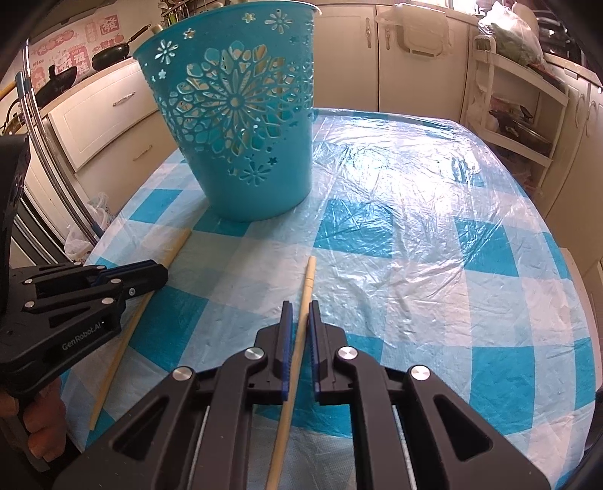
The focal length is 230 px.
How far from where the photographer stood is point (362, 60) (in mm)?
670

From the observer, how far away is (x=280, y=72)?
0.103m

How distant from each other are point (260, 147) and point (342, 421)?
0.163m

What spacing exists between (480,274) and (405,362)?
8.6 centimetres

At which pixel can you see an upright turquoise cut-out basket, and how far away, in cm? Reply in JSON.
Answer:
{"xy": [245, 181], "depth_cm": 15.4}

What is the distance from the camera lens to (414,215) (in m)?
0.171

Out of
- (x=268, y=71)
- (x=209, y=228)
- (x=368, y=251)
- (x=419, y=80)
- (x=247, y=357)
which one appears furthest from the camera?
(x=419, y=80)

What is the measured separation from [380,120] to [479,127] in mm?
579

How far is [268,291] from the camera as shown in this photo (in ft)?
0.471

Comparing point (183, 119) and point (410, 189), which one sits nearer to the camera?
point (183, 119)

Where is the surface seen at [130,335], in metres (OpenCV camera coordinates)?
(-0.126, 0.061, 0.128)

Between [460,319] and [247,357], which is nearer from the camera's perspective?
[247,357]

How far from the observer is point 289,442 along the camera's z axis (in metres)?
0.084

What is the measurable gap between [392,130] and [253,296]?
11.11 inches

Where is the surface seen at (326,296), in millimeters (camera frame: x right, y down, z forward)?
(15, 26, 137)

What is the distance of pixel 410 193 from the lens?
189 millimetres

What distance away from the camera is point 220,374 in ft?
0.216

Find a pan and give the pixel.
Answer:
[520, 124]

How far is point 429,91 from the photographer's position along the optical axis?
658 millimetres
